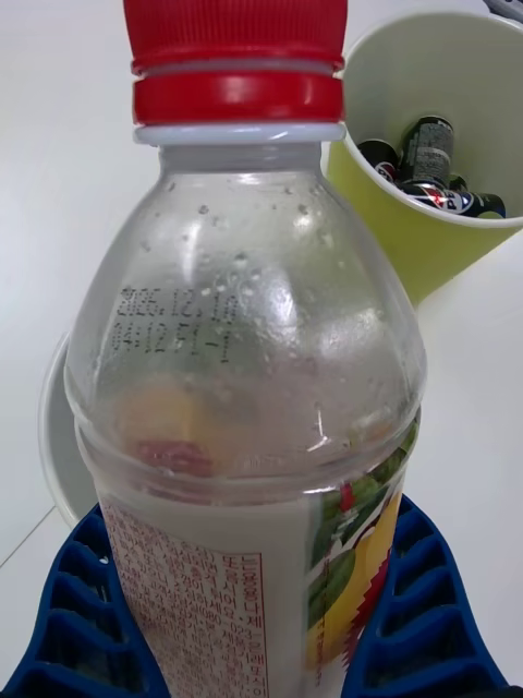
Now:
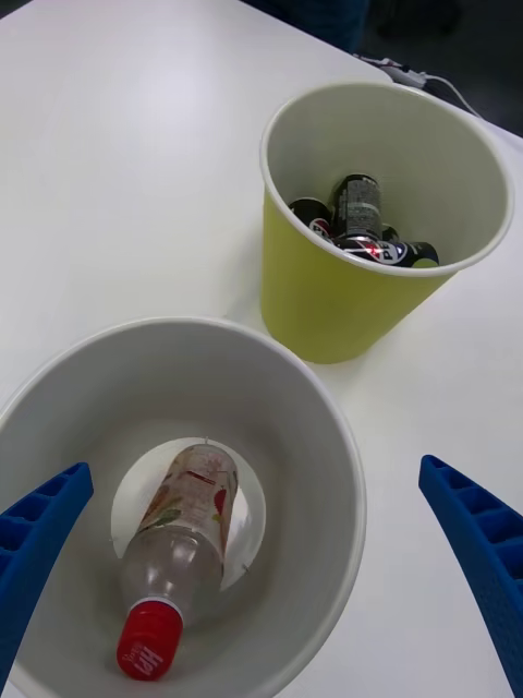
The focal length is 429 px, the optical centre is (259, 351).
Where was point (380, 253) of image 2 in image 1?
[444, 202]
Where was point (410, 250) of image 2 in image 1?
[476, 201]
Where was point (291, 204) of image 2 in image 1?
[360, 146]
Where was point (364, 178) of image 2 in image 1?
[439, 121]
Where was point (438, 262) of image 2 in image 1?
[505, 215]
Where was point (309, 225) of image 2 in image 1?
[376, 168]
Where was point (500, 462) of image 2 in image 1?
out of view
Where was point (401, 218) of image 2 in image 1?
[472, 168]
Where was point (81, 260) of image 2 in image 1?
[145, 190]
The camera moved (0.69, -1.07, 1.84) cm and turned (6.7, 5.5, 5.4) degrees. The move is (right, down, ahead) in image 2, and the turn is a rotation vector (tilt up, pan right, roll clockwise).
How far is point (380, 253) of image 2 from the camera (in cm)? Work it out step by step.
In image 1: (444, 202)
Lens distortion: small
Corrected for the turn = (444, 202) rotated by (-6.7, -5.5, -5.4) degrees = (380, 247)
Parallax in y = 247 - 253 = -6 px, too small to triangulate
Depth by eye ~ 36.0 cm
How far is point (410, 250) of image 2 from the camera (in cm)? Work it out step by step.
In image 1: (476, 201)
Lens distortion: small
Corrected for the turn = (476, 201) rotated by (-6.7, -5.5, -5.4) degrees = (409, 244)
Parallax in y = 244 - 250 = -6 px, too small to triangulate
Depth by eye ~ 37.5 cm
